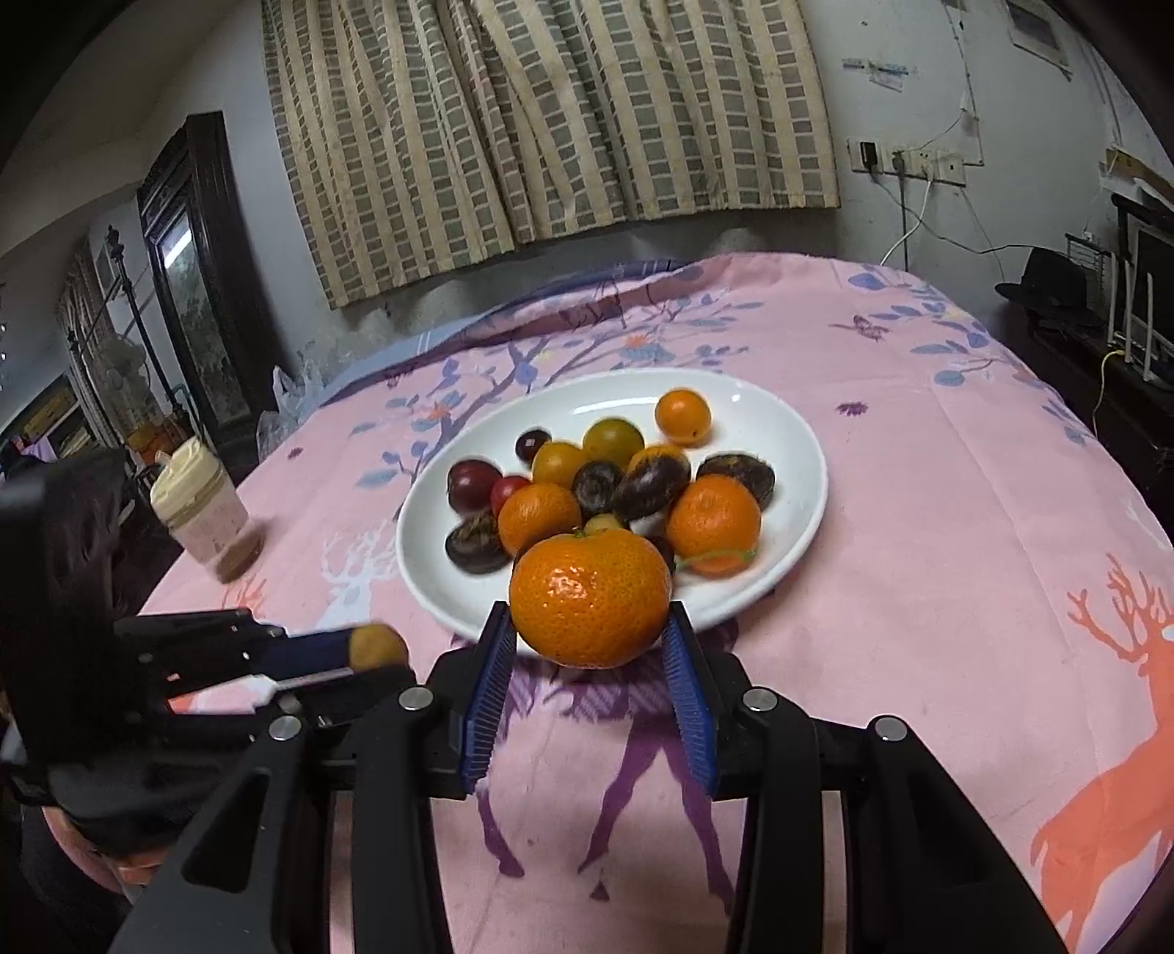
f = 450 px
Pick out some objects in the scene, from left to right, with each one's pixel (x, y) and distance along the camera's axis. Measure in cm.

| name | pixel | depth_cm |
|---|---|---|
| clear plastic bag | [296, 401] | 117.9 |
| red cherry tomato | [470, 482] | 27.1 |
| red cherry tomato | [505, 487] | 26.5 |
| white plate | [748, 418] | 29.0 |

